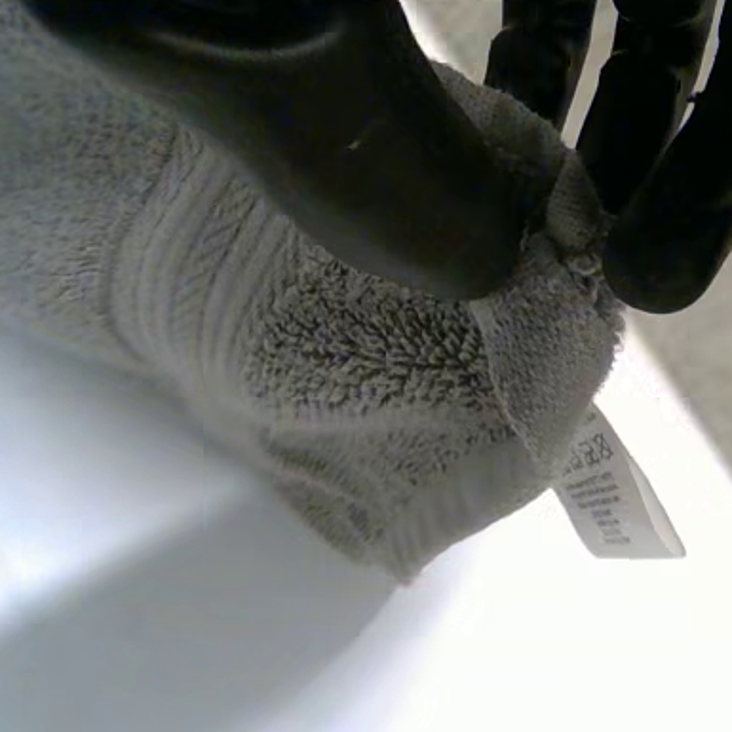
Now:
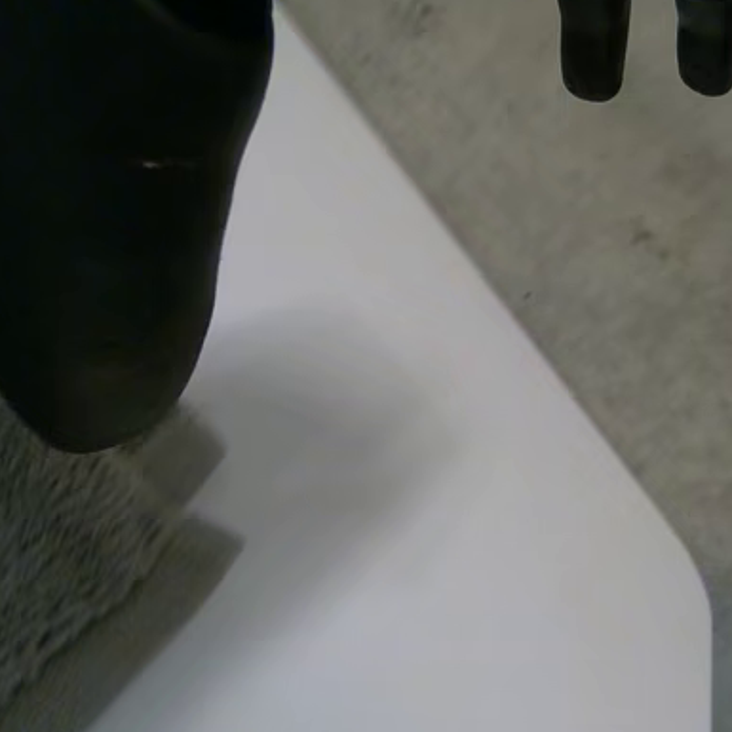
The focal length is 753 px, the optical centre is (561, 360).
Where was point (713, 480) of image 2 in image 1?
out of view
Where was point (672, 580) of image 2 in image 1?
out of view
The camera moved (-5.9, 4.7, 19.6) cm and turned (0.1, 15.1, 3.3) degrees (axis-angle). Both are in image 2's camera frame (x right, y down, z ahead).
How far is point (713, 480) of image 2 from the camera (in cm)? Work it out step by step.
In image 1: out of view, so can't triangulate
Depth by eye ≈ 54.0 cm
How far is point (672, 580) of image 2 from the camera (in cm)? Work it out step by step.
In image 1: out of view, so can't triangulate
Depth by eye ≈ 49.6 cm
